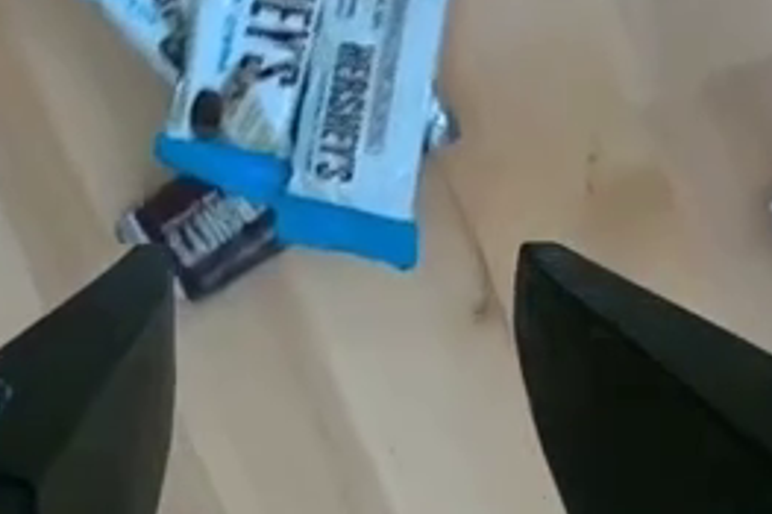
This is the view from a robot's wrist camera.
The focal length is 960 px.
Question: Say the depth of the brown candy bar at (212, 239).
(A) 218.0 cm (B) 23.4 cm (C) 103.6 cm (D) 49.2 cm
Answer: B

